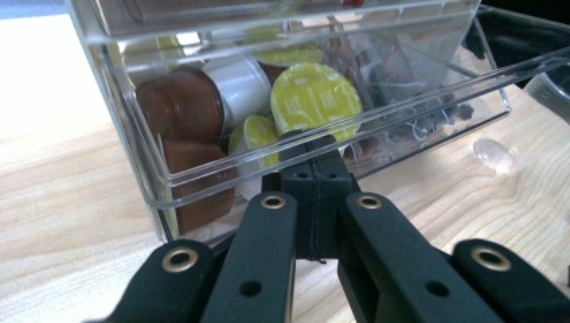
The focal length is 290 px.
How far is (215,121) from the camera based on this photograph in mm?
164

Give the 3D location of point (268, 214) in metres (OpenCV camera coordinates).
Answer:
(-0.004, 0.013, 0.074)

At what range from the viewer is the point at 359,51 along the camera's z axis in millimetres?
213

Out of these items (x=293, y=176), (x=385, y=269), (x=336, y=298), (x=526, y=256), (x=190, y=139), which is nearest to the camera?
(x=385, y=269)

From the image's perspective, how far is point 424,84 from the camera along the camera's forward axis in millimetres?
232

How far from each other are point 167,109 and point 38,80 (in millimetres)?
198

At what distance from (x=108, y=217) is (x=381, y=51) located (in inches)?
9.04

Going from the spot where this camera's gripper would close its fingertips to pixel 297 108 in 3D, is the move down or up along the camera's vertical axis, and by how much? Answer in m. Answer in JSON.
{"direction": "up", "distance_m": 0.031}

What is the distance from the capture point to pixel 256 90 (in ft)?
0.566

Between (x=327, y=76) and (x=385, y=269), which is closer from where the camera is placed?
(x=385, y=269)

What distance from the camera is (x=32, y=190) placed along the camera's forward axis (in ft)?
0.654

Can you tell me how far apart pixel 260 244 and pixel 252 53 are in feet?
0.453

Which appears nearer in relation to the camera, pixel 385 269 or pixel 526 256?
pixel 385 269

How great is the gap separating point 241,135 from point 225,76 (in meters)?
0.036

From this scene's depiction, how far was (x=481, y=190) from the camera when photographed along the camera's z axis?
27.4 cm

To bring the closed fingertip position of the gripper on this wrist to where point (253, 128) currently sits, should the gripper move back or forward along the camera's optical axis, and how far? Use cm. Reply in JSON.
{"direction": "forward", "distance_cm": 4.8}

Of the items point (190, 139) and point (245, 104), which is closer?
point (190, 139)

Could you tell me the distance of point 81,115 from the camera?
0.243m

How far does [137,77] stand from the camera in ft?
0.486

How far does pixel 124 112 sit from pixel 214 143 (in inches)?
1.73

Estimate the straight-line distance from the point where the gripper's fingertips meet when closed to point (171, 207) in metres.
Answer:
0.058

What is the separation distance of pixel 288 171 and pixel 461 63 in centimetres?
22.3

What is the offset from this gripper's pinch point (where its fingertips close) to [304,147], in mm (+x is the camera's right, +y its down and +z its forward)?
(-2, -8, 2)

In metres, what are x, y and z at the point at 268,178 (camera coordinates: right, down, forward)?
(-0.006, 0.006, 0.102)

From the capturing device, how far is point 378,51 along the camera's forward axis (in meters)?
0.220

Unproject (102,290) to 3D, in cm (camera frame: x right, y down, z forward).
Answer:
(-10.9, 7.6, 17.2)

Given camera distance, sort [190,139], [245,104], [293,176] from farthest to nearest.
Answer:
[245,104]
[190,139]
[293,176]
